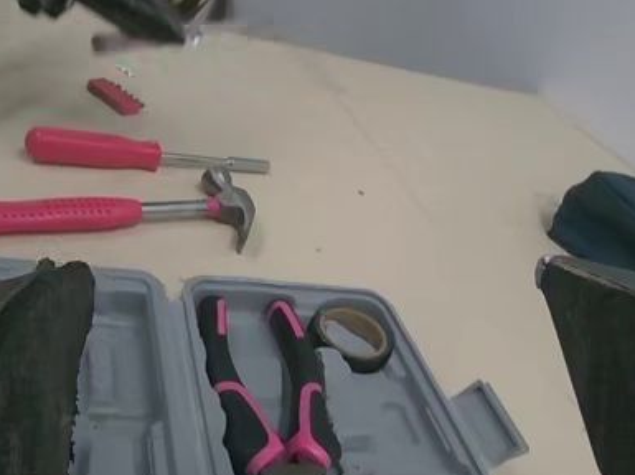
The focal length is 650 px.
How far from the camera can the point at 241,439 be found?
0.27m

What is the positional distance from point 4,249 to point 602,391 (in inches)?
12.70

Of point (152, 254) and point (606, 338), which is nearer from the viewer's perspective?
point (606, 338)

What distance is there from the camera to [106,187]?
0.42 meters

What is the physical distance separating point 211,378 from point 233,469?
0.05m

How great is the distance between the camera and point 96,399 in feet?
0.86

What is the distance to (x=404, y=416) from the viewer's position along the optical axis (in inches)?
12.41

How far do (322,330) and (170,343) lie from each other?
0.278 feet

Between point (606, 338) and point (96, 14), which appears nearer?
point (606, 338)

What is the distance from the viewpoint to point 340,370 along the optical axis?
0.33m

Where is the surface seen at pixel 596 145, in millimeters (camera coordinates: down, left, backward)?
(-117, -354, -841)

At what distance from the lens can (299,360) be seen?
0.31m

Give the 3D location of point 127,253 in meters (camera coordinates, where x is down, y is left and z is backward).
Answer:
(0.009, 0.109, -0.368)

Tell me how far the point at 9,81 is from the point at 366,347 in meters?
0.35

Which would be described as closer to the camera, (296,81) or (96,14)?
(96,14)

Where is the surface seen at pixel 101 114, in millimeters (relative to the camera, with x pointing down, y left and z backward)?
(-96, 168, -495)

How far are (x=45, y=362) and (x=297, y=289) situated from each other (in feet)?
0.92

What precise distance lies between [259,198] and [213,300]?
0.15m

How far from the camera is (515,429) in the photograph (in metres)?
0.30

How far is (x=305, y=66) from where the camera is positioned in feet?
2.49

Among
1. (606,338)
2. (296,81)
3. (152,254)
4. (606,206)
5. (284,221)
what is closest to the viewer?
(606,338)

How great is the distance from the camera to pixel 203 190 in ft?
1.48

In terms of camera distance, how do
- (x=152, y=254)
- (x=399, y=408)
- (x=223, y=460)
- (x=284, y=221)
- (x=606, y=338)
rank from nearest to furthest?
(x=606, y=338)
(x=223, y=460)
(x=399, y=408)
(x=152, y=254)
(x=284, y=221)
